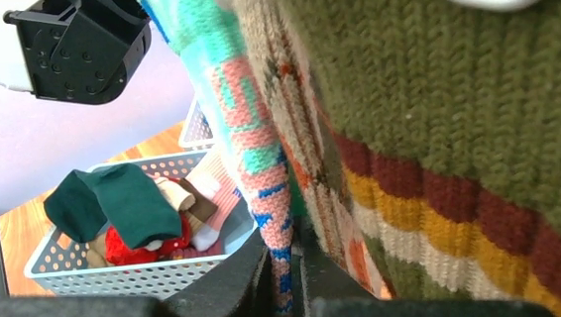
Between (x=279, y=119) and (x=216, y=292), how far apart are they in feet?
0.14

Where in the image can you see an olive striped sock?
(503, 135)

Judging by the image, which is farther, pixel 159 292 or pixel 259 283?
pixel 159 292

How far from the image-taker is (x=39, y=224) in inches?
28.84

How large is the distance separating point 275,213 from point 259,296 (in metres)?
0.02

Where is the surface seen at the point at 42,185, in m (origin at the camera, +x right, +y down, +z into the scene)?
(-0.454, 0.053, 0.835)

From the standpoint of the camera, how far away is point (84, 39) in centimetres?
27.6

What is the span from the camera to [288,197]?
0.360 ft

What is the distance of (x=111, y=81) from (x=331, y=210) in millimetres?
231

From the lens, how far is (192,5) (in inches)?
3.81

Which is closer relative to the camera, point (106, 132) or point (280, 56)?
point (280, 56)

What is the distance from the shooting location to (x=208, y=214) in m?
0.57

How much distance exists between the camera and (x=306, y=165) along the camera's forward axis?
109 millimetres

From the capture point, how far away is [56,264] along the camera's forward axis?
1.824ft

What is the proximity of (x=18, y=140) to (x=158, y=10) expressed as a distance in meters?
0.80

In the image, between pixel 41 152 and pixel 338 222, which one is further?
pixel 41 152

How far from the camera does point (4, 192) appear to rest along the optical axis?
2.651 feet

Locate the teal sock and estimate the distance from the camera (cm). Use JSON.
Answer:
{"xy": [235, 105], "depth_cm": 10.2}

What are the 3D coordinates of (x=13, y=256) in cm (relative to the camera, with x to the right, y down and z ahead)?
(-41.8, 15.4, 68.3)
